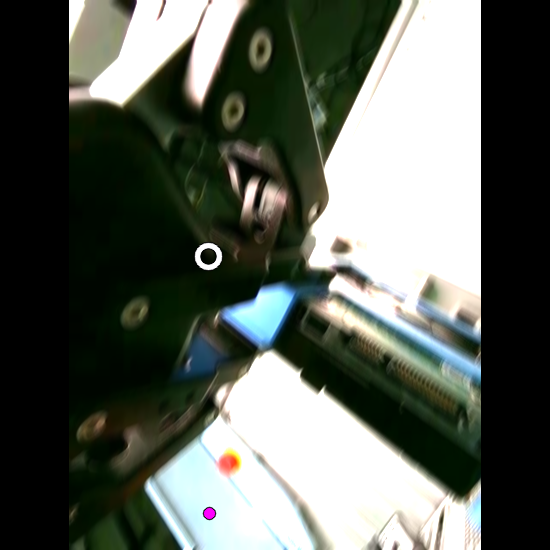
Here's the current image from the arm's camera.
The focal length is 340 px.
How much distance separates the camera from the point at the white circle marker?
8.6 centimeters
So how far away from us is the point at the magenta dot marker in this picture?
53.7 centimeters
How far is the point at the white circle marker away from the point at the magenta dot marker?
60.1 centimeters
